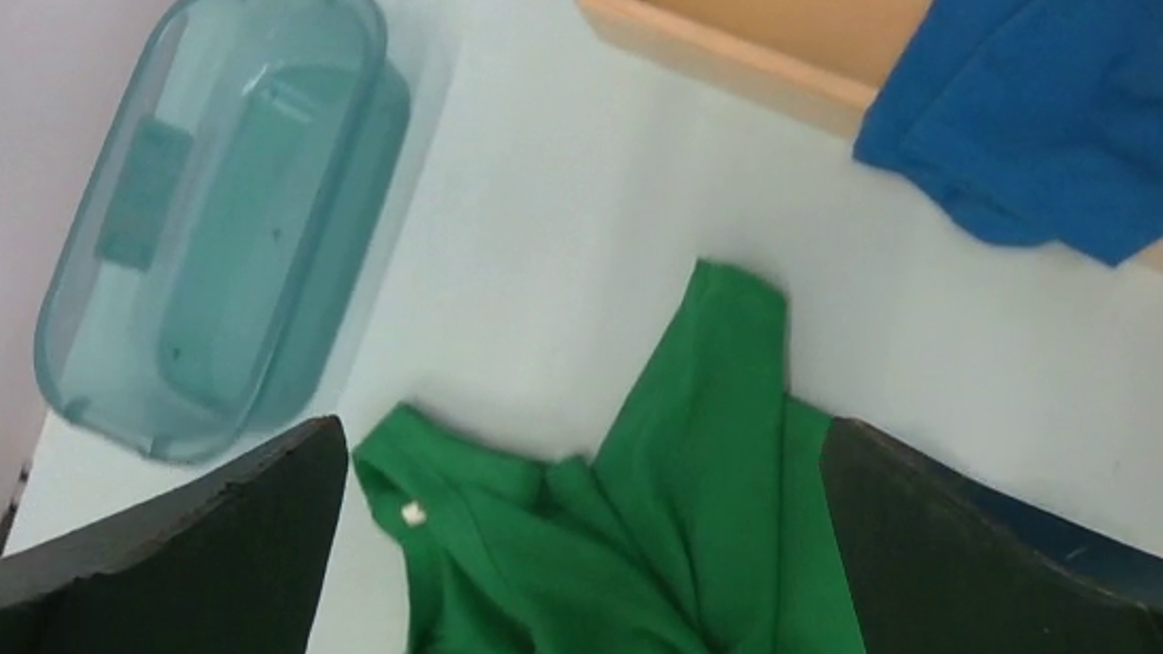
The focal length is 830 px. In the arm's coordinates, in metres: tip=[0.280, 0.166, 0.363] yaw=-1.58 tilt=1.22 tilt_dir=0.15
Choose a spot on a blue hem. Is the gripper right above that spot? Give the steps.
Blue hem: pixel (1089, 49)
Going straight down, the gripper lands at: (850, 532)
Gap right in the image ≈ 0.143 m
Gap up in the image ≈ 0.217 m
Image right, in the arm's axes = (cos(yaw), sin(yaw)) = (cos(-1.58), sin(-1.58)) = (-0.009, -1.000)
Image up, in the arm's axes = (-sin(yaw), cos(yaw)) = (1.000, -0.009)
Move = gap right · image right + gap up · image up = 0.143 · (-0.009, -1.000) + 0.217 · (1.000, -0.009) = (0.216, -0.145) m
Goal = tip + move = (0.280, 0.166) + (0.216, -0.145) = (0.496, 0.021) m
Length of the move = √(0.216² + (-0.145)²) = 0.260 m
Lined up (within 0.02 m)? 0.260 ≥ 0.02, so no
